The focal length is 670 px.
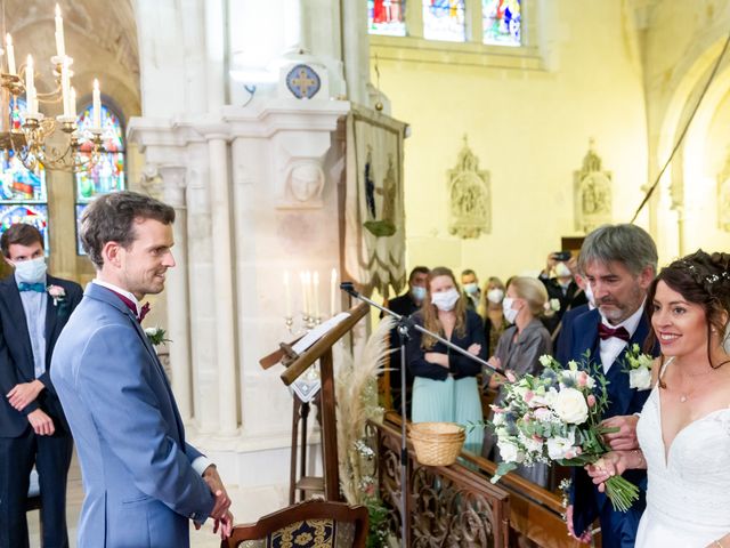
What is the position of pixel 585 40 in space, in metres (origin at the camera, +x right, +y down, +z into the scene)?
(3.84, -4.06, 11.63)

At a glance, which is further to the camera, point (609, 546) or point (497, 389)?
point (497, 389)

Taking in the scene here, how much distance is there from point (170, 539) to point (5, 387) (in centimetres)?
171

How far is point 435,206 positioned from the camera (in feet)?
36.2

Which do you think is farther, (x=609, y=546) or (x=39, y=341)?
(x=39, y=341)

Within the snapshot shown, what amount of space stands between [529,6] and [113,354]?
38.1ft

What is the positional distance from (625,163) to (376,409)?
9911mm

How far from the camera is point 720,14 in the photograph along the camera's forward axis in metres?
10.5

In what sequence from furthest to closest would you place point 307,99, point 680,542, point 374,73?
1. point 374,73
2. point 307,99
3. point 680,542

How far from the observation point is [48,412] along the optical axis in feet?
10.4

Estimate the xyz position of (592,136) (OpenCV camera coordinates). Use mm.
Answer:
(4042, -2441, 11867)

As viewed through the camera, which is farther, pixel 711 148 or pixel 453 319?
pixel 711 148

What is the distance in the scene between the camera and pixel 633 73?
12.1m

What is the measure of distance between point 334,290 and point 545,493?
7.08 feet

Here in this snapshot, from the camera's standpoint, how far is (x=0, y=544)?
3096mm

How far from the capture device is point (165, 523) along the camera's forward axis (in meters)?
1.86

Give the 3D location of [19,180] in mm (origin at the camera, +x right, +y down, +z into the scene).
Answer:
(-5697, -1535, 11031)

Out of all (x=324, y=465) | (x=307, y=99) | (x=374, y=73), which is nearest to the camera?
(x=324, y=465)

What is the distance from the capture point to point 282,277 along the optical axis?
4.44 m

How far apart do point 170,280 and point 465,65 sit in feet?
25.5

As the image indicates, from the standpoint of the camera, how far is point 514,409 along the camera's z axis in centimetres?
194

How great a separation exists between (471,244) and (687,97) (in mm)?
4584

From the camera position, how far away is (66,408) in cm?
186
